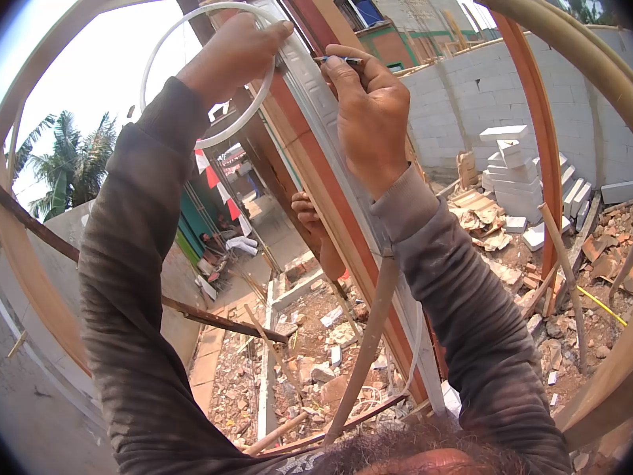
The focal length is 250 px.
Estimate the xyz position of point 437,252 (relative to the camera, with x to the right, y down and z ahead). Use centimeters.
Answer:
(11.6, 1.4, 21.5)

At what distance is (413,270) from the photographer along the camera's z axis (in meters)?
0.245

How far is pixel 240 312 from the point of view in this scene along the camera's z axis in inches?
159.80

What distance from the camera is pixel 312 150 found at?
36.4 cm

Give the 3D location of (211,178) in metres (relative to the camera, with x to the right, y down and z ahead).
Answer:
(-1.763, -0.992, 3.768)

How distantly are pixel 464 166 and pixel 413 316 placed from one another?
3.300m

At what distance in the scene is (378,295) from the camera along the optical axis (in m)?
0.347

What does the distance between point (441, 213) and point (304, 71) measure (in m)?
0.221

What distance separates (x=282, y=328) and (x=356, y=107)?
2.672 meters

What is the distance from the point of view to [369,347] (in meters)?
0.374

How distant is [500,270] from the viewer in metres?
1.834

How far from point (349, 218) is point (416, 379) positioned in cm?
42.3

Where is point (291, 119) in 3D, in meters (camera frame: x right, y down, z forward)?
(-0.039, -0.181, 0.344)

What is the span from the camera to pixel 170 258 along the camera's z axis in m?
4.170

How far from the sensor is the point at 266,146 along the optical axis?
0.678 metres

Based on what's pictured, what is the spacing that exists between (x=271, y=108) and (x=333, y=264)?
1.492 ft

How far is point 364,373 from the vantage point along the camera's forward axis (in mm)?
399

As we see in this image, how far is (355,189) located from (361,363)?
29.5 cm
